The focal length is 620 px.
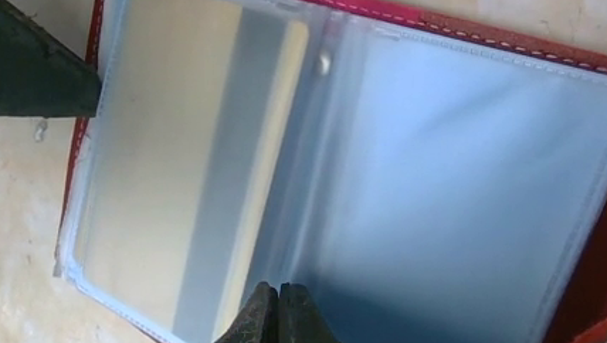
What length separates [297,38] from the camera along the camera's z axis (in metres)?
0.138

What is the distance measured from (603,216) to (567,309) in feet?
0.062

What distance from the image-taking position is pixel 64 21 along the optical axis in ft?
0.638

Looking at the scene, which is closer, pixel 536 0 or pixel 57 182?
pixel 536 0

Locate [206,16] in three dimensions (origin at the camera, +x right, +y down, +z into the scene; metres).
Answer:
(-0.023, -0.037, 0.150)

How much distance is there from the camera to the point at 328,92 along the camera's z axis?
0.139 meters

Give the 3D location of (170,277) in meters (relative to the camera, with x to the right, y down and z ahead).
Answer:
(-0.035, 0.028, 0.161)

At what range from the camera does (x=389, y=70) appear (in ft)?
0.428

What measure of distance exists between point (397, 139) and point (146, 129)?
7.0 centimetres

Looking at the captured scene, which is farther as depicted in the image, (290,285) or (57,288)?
(57,288)

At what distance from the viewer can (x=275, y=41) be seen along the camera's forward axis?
140 mm

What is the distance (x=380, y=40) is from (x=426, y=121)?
0.020 metres

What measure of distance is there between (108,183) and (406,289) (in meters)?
0.091

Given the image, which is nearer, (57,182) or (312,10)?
(312,10)

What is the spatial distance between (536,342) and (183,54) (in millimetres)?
104

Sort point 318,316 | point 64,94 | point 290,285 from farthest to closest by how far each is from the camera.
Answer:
point 64,94 > point 290,285 > point 318,316

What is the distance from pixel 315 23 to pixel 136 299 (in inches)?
3.51

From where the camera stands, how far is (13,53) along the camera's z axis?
17.0 centimetres

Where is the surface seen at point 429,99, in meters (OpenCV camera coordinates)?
(0.025, -0.014, 0.126)

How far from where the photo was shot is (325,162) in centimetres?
14.0

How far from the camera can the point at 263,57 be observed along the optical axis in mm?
142

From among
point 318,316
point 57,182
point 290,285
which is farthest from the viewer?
point 57,182

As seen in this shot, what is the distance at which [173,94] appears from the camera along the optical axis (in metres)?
0.157
